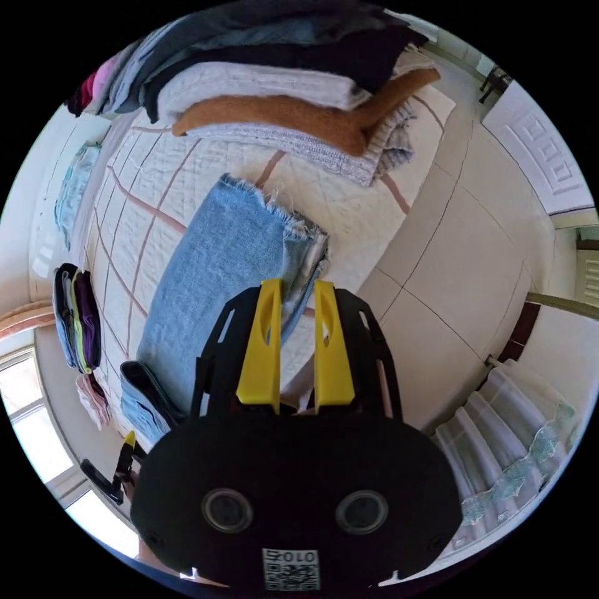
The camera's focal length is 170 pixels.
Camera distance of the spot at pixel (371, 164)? Approximately 0.14 meters.
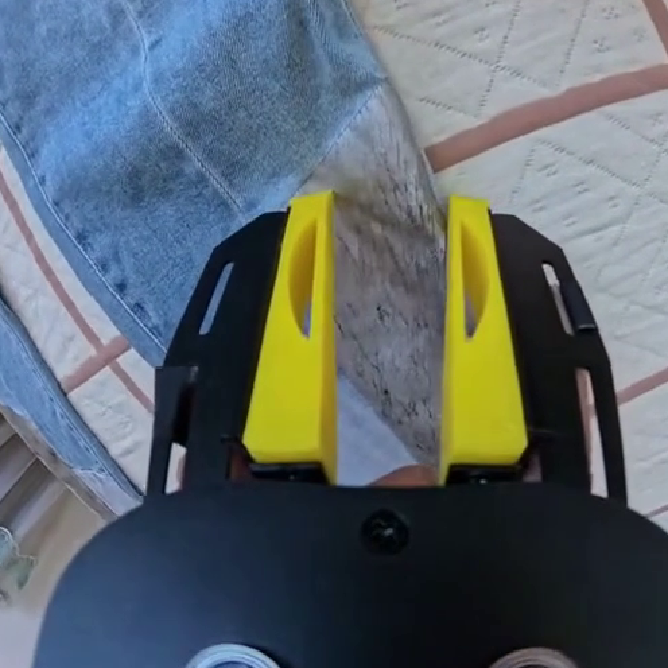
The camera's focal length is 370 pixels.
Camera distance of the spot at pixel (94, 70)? Approximately 0.13 meters.
